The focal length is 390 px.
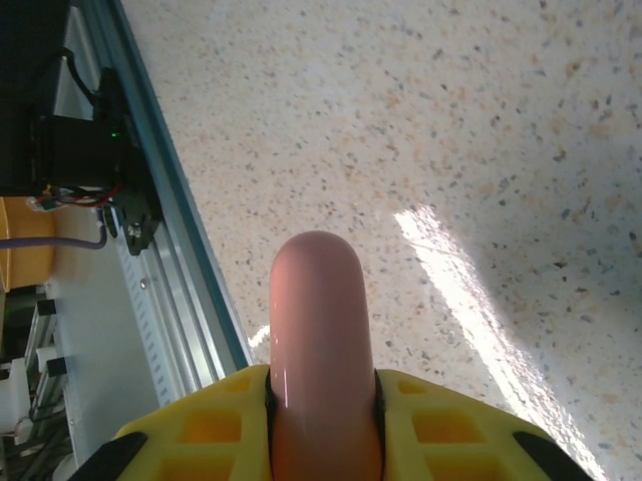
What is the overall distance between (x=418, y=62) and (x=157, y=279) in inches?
11.20

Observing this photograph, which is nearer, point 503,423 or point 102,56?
point 503,423

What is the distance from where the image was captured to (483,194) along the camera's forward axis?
0.441 ft

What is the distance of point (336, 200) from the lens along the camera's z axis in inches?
7.26

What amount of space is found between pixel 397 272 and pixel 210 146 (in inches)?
6.73

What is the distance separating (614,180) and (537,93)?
0.035 meters

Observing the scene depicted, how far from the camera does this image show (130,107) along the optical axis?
0.378 m

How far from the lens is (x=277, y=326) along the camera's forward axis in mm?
79

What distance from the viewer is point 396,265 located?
0.162 meters

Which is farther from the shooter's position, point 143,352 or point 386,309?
point 143,352

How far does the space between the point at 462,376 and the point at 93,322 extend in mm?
523

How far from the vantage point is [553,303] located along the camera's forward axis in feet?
0.393

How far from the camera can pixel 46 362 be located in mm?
653

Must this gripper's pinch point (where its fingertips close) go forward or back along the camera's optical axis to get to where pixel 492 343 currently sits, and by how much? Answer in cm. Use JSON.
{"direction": "forward", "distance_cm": 4.1}

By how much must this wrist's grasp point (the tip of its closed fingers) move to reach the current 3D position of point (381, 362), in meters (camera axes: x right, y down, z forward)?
(0.024, 0.016, 0.077)

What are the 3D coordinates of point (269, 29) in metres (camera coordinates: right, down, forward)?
(-0.029, -0.119, 0.216)

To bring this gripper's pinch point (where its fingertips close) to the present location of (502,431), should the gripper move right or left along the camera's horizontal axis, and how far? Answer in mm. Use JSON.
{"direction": "right", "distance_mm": 27}

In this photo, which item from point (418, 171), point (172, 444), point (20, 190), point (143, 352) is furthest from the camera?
point (143, 352)

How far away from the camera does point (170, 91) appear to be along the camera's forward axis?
31.2cm

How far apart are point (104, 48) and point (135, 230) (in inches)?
9.41

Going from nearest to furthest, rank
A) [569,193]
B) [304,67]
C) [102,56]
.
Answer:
[569,193] < [304,67] < [102,56]

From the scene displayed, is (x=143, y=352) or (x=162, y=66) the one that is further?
(x=143, y=352)

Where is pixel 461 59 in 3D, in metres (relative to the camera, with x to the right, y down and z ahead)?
(0.049, -0.065, 0.138)

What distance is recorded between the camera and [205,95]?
0.890 ft

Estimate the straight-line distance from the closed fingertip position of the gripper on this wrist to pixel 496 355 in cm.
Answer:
7.1

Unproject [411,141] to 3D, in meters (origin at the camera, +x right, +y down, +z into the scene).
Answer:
(0.035, -0.040, 0.154)

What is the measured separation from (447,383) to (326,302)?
94 millimetres
